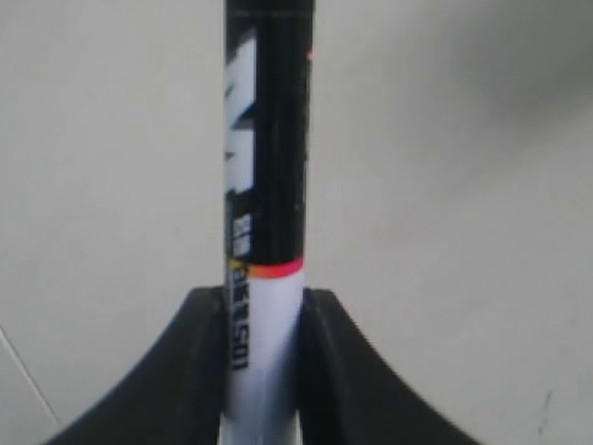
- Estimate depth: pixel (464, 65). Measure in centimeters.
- 22cm
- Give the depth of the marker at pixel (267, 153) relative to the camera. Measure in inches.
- 3in
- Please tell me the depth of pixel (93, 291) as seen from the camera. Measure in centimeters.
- 34cm
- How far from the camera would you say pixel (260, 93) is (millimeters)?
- 85mm
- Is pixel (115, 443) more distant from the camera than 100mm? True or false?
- false
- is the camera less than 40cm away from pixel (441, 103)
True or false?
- true
